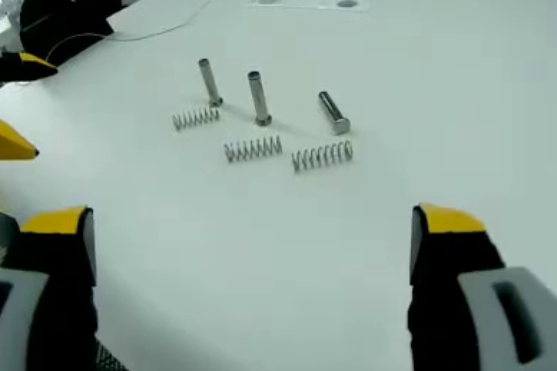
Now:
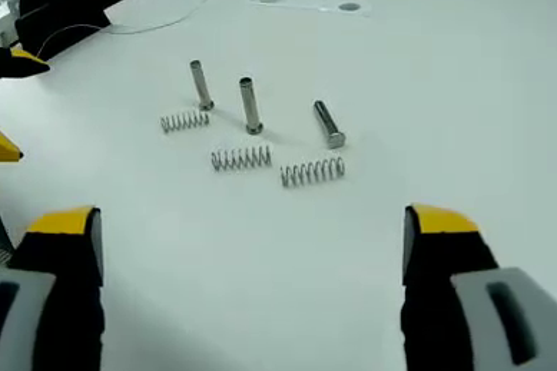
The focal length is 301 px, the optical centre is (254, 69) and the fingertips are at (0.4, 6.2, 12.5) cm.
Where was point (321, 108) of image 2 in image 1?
[325, 98]
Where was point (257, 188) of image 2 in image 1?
[266, 177]
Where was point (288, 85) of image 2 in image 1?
[293, 79]
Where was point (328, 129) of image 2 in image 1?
[334, 117]
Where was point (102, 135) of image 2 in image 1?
[113, 135]
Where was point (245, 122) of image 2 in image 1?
[254, 115]
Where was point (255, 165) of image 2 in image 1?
[267, 154]
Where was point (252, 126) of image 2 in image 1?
[262, 118]
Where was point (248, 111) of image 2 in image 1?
[257, 103]
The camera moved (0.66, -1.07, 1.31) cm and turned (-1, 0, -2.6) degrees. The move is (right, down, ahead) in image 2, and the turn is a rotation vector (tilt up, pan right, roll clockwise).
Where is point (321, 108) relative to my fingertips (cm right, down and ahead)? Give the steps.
Same point in image 1: (325, 98)
Lens distortion: small
Without the rotation = (325, 98) rotated by (1, 0, 2.6) degrees = (324, 96)
Disparity in y = 96 - 108 = -12 px
Pixels from centre = 96 - 69 = 27 px
Depth = (focal length · move down - pixels from centre · move ahead) / disparity = (301 · (-1.07) - 27 · 1.31) / (-12) = (-322.07 - 35.37) / (-12) = -357.44 / (-12) = 29.8 cm
Right of the camera ≈ 6.8 cm
Down from the camera ≈ 4.0 cm
Offset = (right, down, depth) - fingertips = (6.8, 4.0, 29.8) - (0.4, 6.2, 12.5) = (6.4, -2.2, 17.3) cm
Between the fingers? no
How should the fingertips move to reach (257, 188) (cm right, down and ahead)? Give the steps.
Same point in image 1: (266, 177)
Lens distortion: too large to triangulate
Depth ≈ 23.2 cm
Right of the camera ≈ 0.2 cm
Down from the camera ≈ 9.7 cm
Offset = (right, down, depth) - fingertips = (0.2, 9.7, 23.2) - (0.4, 6.2, 12.5) = (-0.2, 3.5, 10.7) cm
Between the fingers? no
